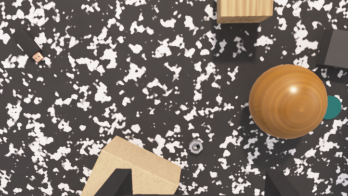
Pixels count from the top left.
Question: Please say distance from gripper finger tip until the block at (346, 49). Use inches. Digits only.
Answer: 7.2

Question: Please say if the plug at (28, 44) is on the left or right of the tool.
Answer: left

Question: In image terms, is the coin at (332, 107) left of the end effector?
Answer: Nope

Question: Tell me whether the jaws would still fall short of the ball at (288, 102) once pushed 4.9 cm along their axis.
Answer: Nope

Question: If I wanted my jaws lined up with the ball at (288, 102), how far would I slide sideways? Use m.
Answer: 0.069 to the right

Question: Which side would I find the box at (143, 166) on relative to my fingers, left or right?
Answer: left

